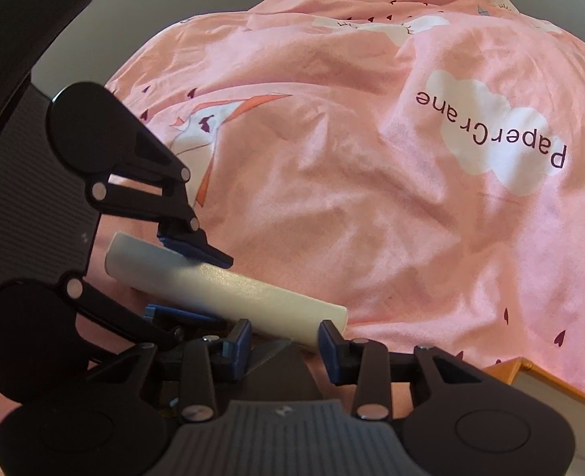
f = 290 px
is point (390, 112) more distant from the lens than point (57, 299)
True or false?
true
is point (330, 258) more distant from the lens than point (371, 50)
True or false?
false
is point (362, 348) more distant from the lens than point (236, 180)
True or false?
false
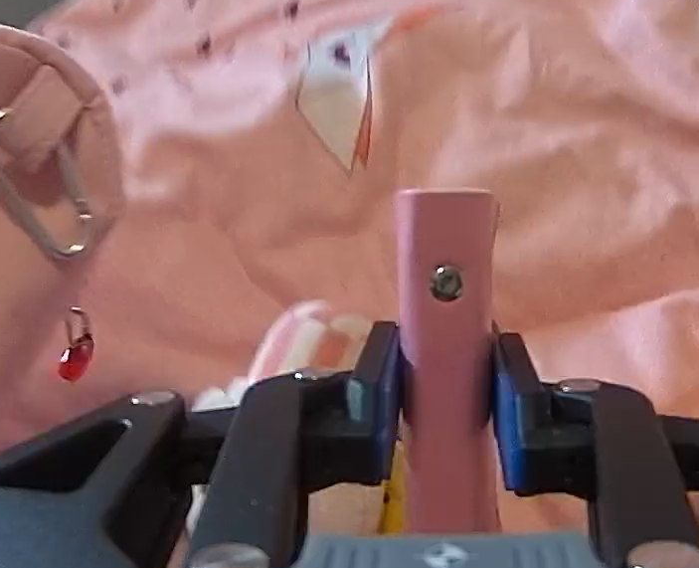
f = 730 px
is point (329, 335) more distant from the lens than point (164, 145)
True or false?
false
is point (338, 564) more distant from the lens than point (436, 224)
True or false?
false
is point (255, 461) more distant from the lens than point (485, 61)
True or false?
false
